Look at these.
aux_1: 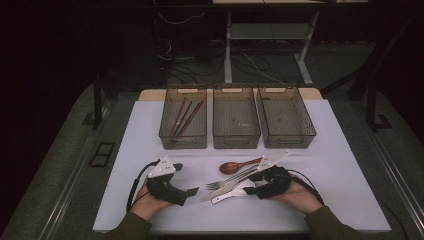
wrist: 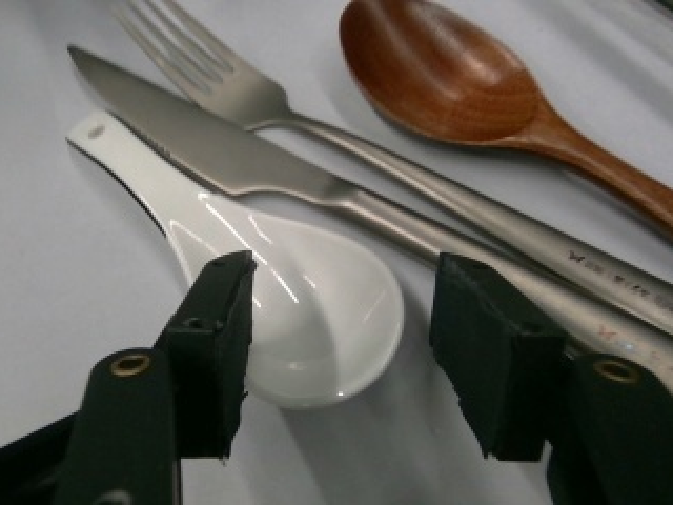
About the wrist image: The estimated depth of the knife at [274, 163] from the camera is 5.4 inches.
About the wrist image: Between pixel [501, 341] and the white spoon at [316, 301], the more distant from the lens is the white spoon at [316, 301].
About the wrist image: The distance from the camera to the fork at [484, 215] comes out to 4.9 inches.
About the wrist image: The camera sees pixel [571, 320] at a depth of 4.3 inches.
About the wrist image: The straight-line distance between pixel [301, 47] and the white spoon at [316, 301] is 4.3 inches.
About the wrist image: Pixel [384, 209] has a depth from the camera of 5.0 inches.
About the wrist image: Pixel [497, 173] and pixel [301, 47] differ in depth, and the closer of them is pixel [497, 173].
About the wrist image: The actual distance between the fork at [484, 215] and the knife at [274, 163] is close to 2.4 inches.
